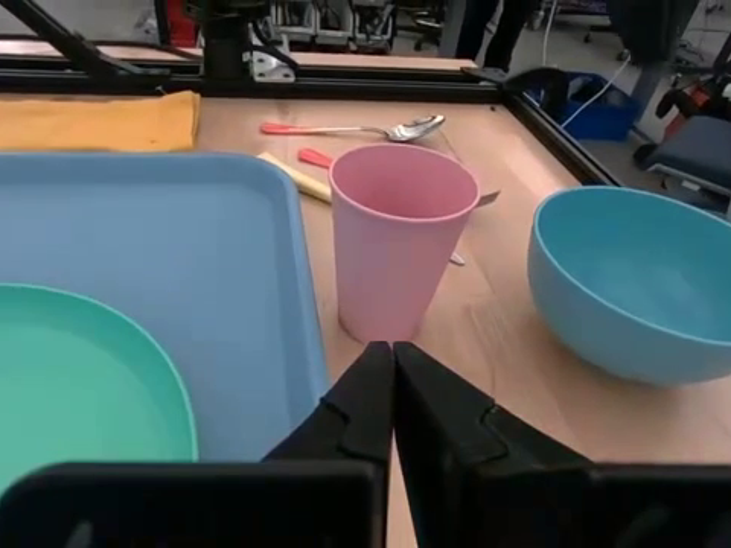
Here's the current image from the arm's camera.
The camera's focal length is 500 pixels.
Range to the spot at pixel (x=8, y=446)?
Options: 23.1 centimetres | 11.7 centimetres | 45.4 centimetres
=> 23.1 centimetres
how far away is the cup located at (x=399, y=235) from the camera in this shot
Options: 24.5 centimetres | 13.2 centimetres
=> 24.5 centimetres
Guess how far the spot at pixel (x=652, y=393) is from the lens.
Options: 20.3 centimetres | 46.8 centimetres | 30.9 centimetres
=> 30.9 centimetres
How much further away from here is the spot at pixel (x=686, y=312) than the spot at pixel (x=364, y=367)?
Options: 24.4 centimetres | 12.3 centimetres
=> 24.4 centimetres
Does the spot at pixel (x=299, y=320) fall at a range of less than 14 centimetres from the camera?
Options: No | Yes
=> No
